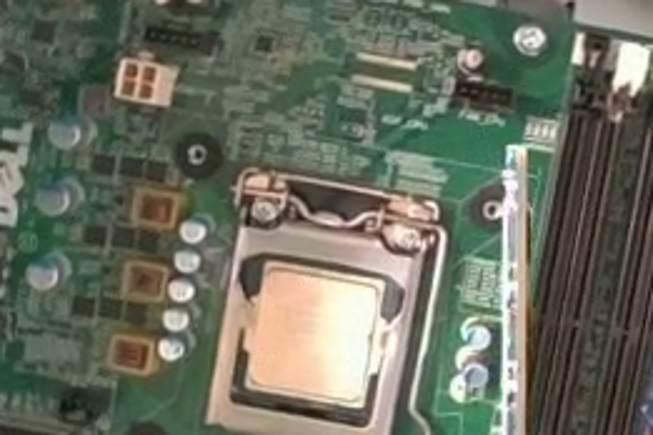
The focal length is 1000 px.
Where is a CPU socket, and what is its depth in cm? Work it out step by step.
Location: (339, 261)
Edges: (226, 311), (427, 339)
Size in the image = √((427 - 226)² + (339 - 311)²) = 203 px
Physical size ≈ 5.0 cm
Distance = focal length · physical size / size in the image = 1000 · 5.0 / 203 = 24.6 cm
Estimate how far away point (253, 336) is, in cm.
24.5
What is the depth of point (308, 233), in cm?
24.6
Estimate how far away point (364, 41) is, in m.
0.250
